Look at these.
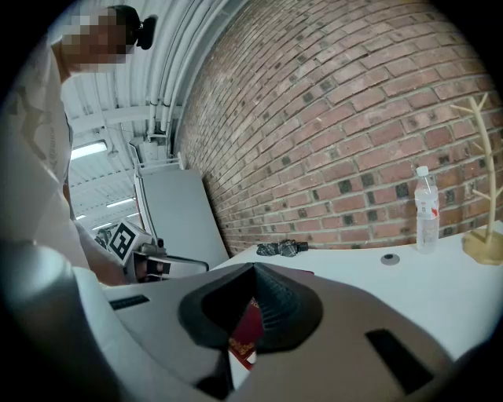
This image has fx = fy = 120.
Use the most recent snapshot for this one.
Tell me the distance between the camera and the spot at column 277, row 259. 20.3 inches
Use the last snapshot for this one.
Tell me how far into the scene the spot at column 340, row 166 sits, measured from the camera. 13.2 inches
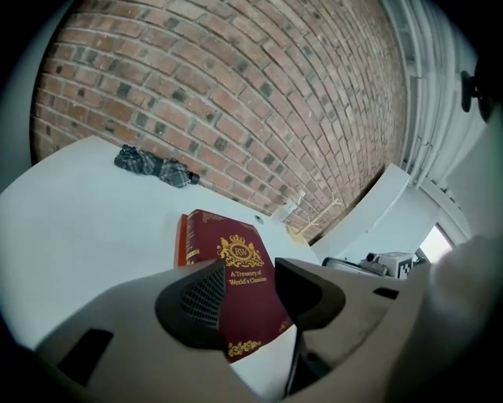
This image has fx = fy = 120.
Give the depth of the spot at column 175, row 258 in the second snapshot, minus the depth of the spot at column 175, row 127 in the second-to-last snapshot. -59.3 inches
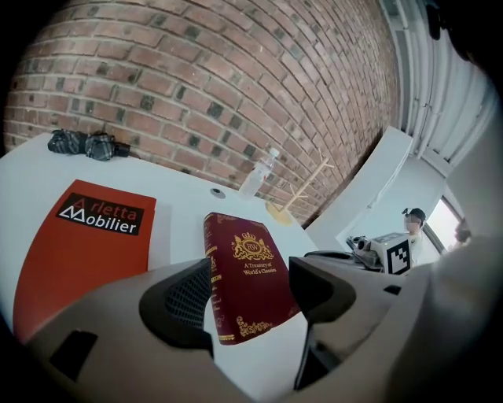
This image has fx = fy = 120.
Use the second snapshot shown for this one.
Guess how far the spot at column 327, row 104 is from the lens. 14.5 inches
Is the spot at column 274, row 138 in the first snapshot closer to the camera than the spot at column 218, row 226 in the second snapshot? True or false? False
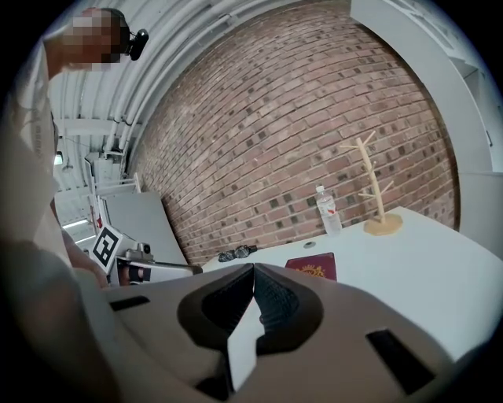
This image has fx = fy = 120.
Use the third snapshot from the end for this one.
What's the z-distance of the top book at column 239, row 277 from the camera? 6.4 inches
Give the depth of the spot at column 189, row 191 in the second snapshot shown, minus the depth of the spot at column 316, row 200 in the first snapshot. -2.7 inches
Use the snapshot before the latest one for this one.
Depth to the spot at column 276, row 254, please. 9.9 inches
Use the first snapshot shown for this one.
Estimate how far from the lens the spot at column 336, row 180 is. 14.1 inches
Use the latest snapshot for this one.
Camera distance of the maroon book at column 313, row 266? 11.6 inches
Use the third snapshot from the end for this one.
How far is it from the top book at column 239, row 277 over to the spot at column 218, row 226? 3.7 inches
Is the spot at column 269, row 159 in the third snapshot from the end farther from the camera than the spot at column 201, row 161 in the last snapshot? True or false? False
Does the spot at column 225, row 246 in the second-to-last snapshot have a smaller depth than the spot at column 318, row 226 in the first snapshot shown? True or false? True
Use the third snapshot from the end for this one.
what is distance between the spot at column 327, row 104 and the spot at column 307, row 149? 8.8 inches
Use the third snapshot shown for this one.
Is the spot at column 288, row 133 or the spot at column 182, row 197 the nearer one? The spot at column 182, row 197
